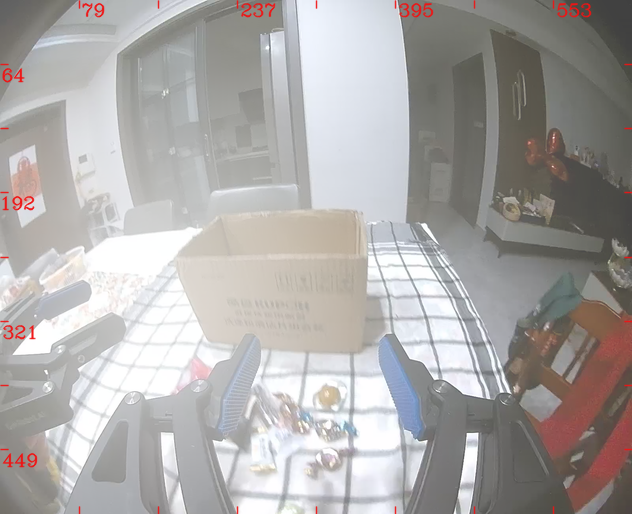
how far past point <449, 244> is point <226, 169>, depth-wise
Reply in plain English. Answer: Estimated 4.0 feet.
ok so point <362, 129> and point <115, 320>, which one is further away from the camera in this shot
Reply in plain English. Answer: Point <362, 129> is the more distant one.
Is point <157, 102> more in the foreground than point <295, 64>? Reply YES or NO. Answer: NO
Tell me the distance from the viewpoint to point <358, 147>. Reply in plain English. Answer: The depth is 4.1 feet.
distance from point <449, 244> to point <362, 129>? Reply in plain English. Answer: 4.7 feet or so.
